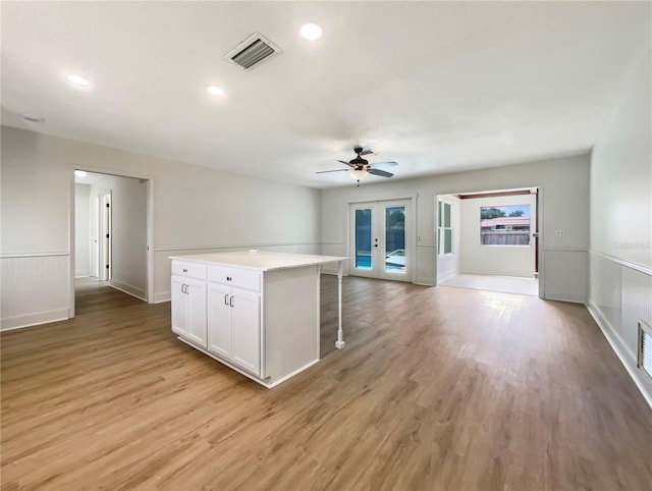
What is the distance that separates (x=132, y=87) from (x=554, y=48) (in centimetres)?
340

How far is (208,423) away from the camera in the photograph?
1.83 meters

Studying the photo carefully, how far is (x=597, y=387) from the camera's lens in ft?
7.37

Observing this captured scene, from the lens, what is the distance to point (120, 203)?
6094 mm

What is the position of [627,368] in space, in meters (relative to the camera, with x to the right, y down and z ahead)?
(2.69, 1.10, 2.52)

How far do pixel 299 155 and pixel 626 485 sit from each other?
473 centimetres

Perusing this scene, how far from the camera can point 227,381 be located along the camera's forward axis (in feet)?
7.72

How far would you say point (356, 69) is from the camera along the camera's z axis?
2254mm

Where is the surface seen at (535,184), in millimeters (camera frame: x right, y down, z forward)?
(3843, -1113, 5180)

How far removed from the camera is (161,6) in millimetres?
1645

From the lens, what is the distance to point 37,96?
2.71m

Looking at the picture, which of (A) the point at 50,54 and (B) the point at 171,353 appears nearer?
(A) the point at 50,54

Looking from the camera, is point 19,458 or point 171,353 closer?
point 19,458

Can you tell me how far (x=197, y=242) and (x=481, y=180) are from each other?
581cm

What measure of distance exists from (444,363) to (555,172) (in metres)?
4.48

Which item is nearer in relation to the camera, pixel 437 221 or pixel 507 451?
pixel 507 451

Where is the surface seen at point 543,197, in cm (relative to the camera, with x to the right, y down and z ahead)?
(396, -88, 513)

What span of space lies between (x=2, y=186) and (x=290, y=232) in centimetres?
518

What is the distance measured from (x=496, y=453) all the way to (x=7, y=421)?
9.93ft

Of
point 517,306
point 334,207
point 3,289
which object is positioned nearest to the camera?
point 3,289

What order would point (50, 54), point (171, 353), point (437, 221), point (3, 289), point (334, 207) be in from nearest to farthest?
point (50, 54) → point (171, 353) → point (3, 289) → point (437, 221) → point (334, 207)

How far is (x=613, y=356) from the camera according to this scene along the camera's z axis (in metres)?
2.80

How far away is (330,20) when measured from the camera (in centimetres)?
174
